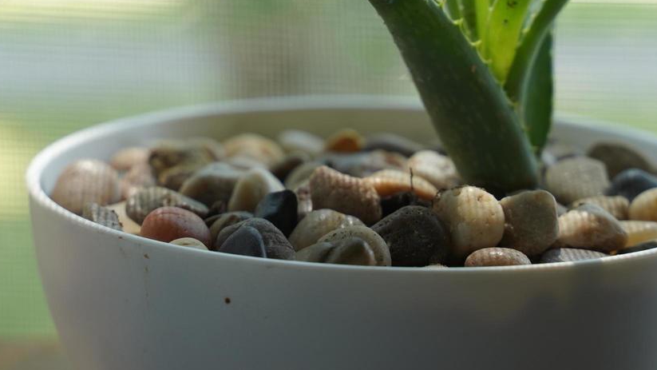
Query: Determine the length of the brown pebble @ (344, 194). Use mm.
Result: 17
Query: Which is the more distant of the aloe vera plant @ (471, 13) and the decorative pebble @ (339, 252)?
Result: aloe vera plant
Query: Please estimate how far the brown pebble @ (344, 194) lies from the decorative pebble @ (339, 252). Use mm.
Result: 35
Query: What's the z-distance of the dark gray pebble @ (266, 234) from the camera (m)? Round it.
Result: 0.29
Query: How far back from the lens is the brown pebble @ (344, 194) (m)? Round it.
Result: 0.31
